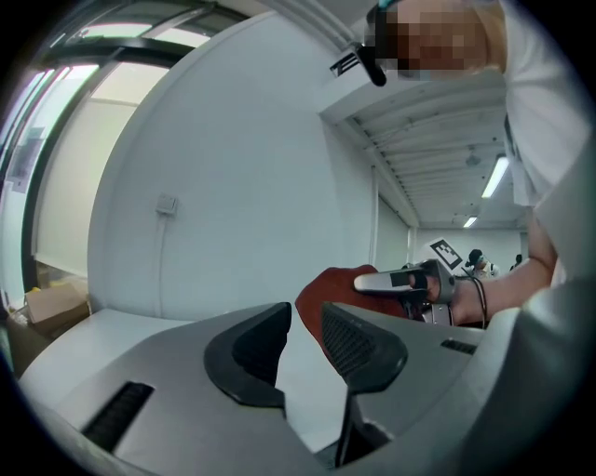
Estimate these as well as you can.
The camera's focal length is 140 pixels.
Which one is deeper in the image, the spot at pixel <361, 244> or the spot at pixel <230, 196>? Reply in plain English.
Ranking the spot at pixel <230, 196> and the spot at pixel <361, 244> by depth, the farther comes out as the spot at pixel <361, 244>.
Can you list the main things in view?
Gripper jaws, reddish-brown cloth, a person, white wall, window, ceiling lights, cardboard box
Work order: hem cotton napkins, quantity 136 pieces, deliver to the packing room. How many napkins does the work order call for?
136 pieces
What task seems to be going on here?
Handling a piece of fabric with grippers
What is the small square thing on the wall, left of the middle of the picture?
It looks like a white wall socket or switch with a cable cover running down from it.
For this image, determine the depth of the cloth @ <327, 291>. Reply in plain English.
The estimated depth of the cloth @ <327, 291> from the camera is 0.19 meters.
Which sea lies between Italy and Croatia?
The Adriatic Sea
